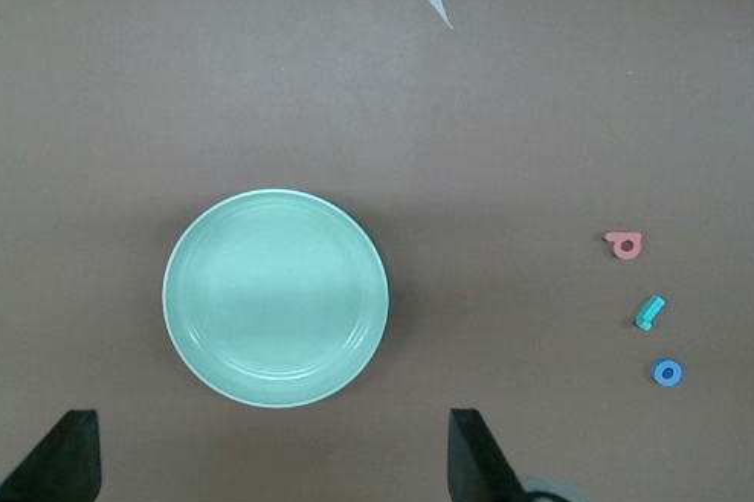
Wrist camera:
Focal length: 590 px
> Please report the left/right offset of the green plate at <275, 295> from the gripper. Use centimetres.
Roughly 2.5 centimetres left.
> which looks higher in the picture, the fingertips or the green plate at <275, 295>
In the picture, the green plate at <275, 295> appears higher than the fingertips.
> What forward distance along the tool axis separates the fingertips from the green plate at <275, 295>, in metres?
About 0.373 metres along the axis.
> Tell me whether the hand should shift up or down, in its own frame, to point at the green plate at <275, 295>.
It's down in the gripper's frame.
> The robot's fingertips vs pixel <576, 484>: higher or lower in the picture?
The robot's fingertips are higher in the picture.
